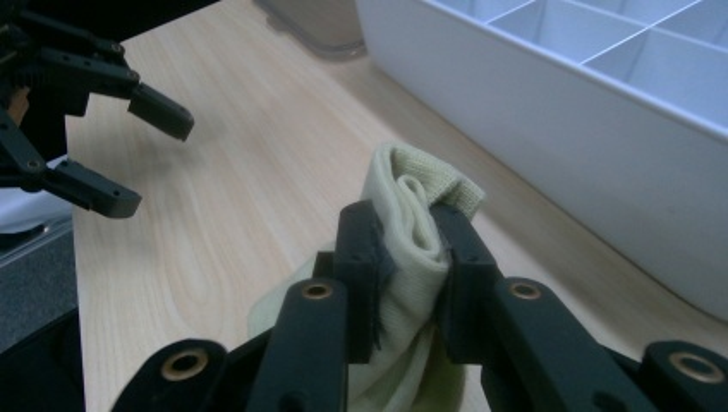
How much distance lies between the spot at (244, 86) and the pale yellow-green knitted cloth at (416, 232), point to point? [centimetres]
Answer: ~28.2 centimetres
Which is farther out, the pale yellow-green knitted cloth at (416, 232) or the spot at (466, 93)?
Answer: Probably the spot at (466, 93).
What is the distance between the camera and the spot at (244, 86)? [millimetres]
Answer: I'd estimate 319 millimetres.
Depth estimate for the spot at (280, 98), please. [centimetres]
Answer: The depth is 29.8 centimetres.
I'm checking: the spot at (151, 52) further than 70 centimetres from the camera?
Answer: No
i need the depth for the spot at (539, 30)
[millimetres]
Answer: Roughly 226 millimetres from the viewpoint.
